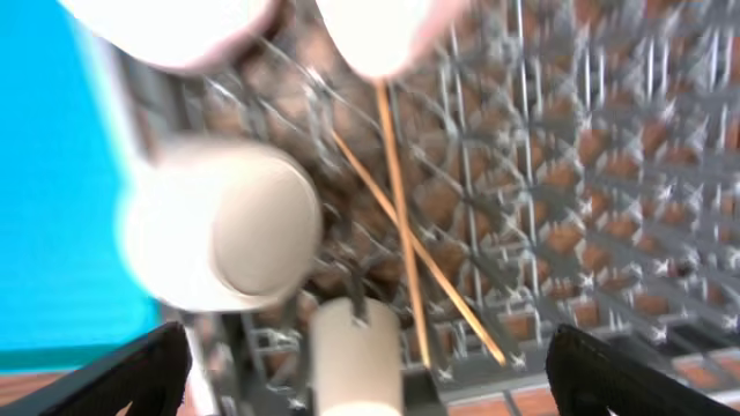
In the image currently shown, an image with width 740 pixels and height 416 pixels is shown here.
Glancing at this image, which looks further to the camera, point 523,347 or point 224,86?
point 523,347

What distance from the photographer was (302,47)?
281 mm

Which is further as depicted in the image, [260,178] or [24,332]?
[24,332]

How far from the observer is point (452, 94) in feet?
0.959

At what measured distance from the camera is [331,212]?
0.318 metres

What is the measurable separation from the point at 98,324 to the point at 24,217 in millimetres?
108

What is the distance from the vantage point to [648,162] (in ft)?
1.043

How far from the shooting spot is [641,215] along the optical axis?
0.330 metres

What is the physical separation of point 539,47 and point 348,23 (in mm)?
158

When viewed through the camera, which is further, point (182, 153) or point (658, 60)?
point (658, 60)

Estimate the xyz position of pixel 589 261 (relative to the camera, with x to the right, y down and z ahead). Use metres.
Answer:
(0.202, 0.050, 0.339)

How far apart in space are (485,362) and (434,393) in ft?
0.219

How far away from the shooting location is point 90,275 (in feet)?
1.053

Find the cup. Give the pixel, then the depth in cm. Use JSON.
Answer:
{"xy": [352, 358], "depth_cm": 25.5}

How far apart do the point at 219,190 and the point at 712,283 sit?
433 millimetres

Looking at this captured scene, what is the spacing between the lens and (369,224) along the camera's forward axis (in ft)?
1.059

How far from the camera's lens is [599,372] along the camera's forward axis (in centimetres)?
7.4

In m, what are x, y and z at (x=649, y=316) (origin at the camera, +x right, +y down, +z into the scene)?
(0.268, 0.104, 0.352)
